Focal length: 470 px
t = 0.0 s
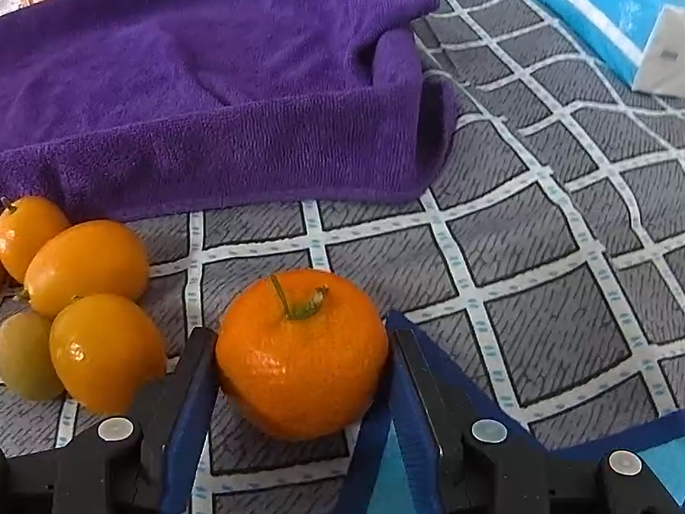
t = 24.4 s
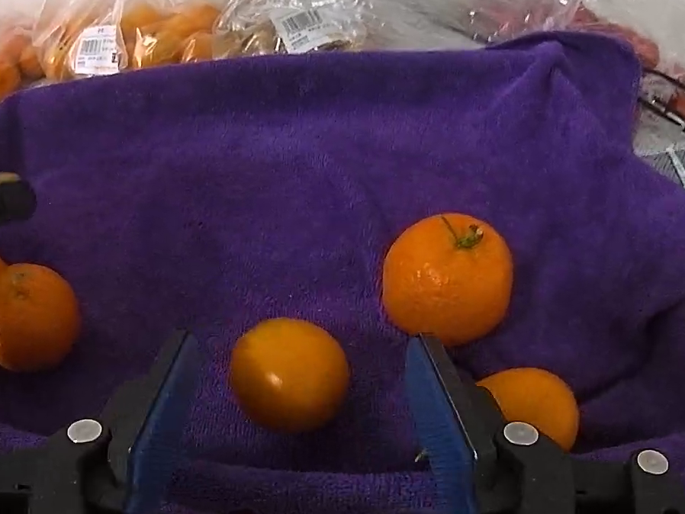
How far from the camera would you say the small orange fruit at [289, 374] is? Maybe 12.0 cm.
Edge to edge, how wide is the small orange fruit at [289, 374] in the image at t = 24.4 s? Close to 3.4 cm.
